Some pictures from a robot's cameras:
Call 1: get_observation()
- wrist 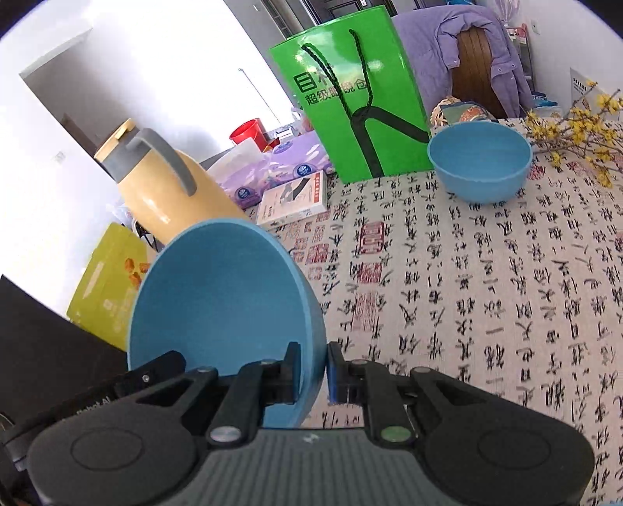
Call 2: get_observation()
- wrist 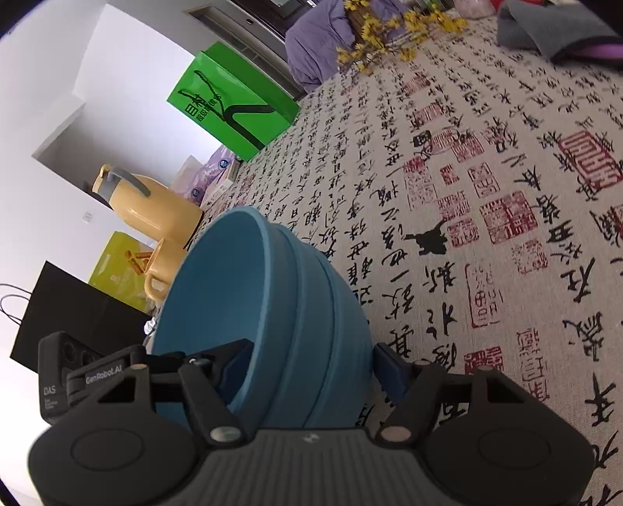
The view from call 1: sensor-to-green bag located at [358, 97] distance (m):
0.352
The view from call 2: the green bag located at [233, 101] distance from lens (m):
0.531
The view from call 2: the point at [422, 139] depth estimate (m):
0.246
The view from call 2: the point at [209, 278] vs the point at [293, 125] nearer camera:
point at [209, 278]
